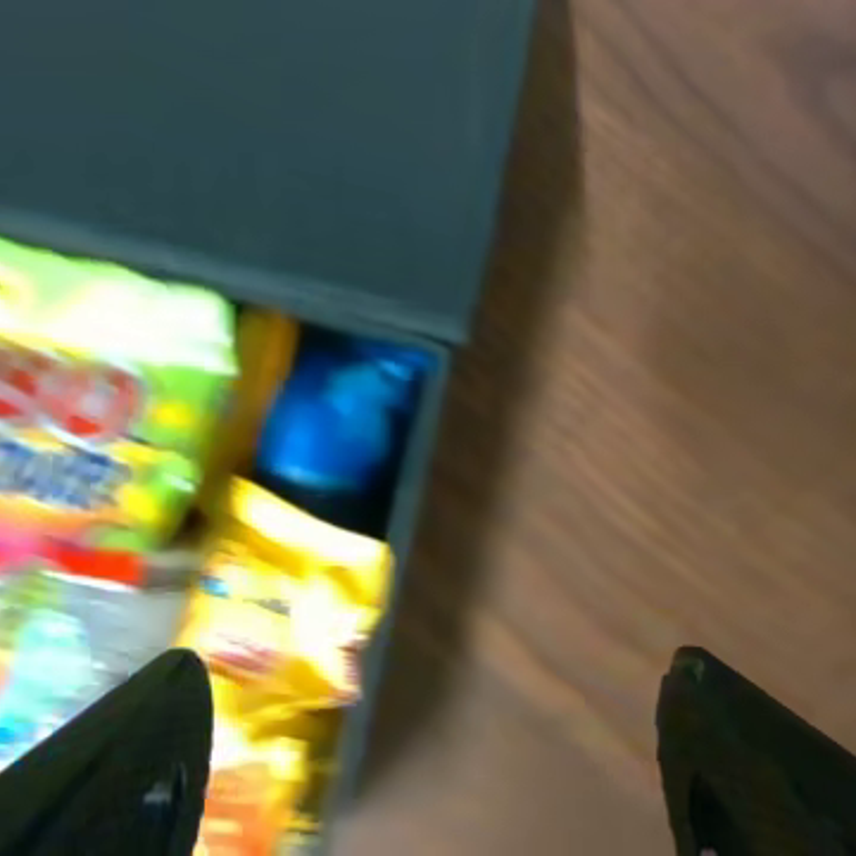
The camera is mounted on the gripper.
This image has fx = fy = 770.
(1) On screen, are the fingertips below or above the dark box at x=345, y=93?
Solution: In the frame, the fingertips are below the dark box at x=345, y=93.
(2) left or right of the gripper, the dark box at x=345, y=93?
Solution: Looks like left.
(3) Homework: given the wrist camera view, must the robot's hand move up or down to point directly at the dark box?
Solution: Up from the camera's view.
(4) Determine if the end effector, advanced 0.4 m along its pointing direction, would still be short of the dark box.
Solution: no
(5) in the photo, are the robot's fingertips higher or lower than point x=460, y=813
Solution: The robot's fingertips are higher in the photo.
